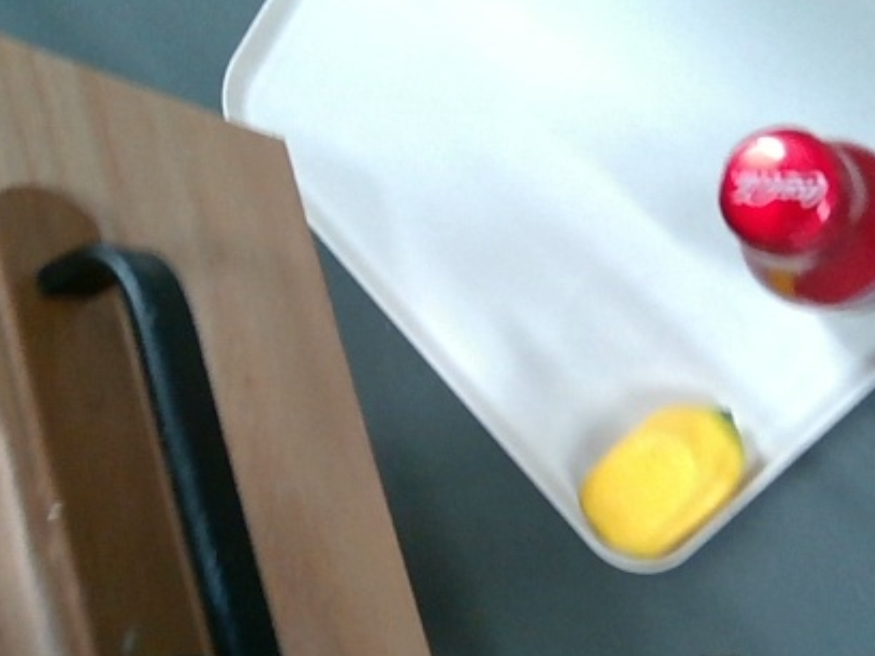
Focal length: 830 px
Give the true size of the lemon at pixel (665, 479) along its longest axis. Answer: approximately 8.1 cm
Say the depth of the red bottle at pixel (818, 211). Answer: approximately 20.3 cm
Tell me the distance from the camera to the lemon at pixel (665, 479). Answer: approximately 36.7 cm
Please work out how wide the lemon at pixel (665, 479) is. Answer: approximately 5.1 cm
